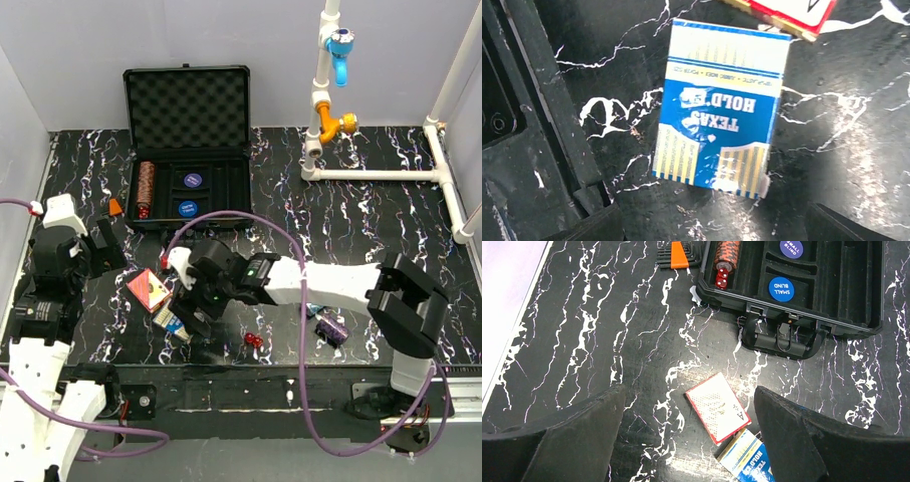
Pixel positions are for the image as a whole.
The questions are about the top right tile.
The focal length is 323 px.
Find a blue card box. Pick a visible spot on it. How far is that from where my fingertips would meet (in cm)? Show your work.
Where the fingertips would meet: at (715, 208), depth ≈ 14.9 cm
Blue card box: at (719, 112), depth ≈ 18.0 cm
Ahead = object depth − fingertip depth = 18.0 − 14.9 = 3.1 cm
Right of the fingertips ≈ 0.2 cm
Down from the fingertips ≈ -5.0 cm
Straight-line distance = √(ahead² + right² + down²) = √(3.1² + 0.2² + (-5.0)²) = 5.9 cm
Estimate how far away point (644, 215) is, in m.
0.224
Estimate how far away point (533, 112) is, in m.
0.232
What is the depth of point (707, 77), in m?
0.178
